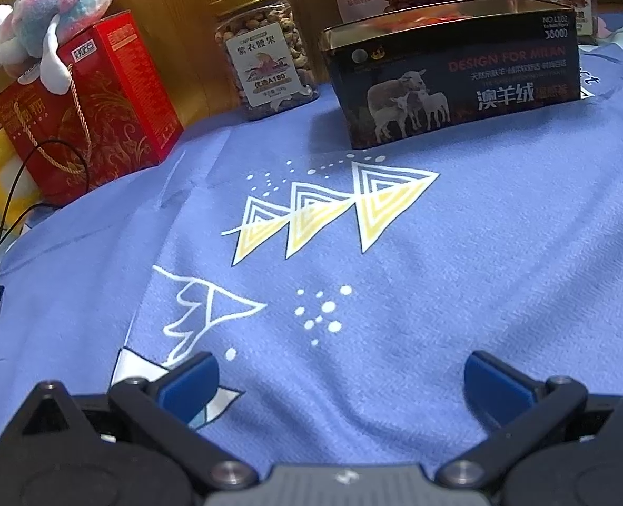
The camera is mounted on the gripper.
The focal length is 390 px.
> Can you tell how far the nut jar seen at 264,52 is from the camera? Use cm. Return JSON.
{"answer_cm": 38.9}
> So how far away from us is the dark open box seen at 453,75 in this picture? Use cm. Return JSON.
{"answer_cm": 24.9}
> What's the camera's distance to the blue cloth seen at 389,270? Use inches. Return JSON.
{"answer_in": 7.6}
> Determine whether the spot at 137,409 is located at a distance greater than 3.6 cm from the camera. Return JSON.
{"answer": true}
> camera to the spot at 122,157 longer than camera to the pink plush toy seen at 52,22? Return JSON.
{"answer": true}
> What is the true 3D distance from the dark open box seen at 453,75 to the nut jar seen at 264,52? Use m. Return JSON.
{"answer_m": 0.228}
